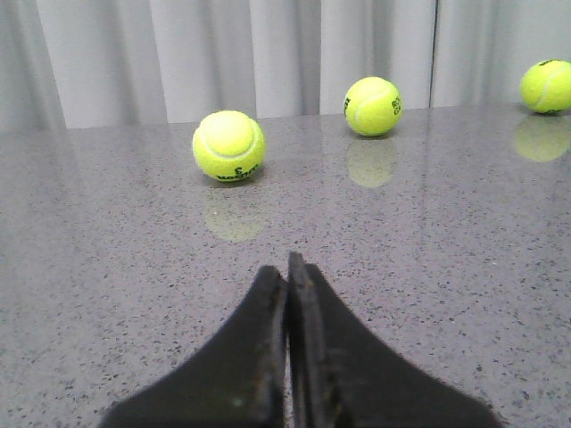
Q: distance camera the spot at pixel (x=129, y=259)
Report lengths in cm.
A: 31.9 centimetres
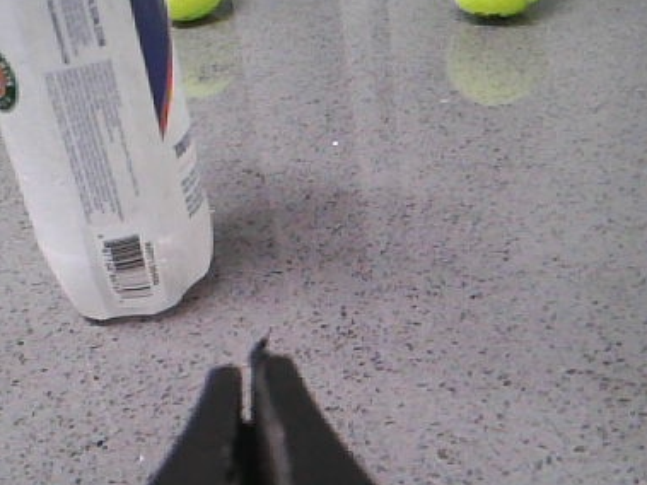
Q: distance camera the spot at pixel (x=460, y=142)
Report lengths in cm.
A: 44.7 centimetres
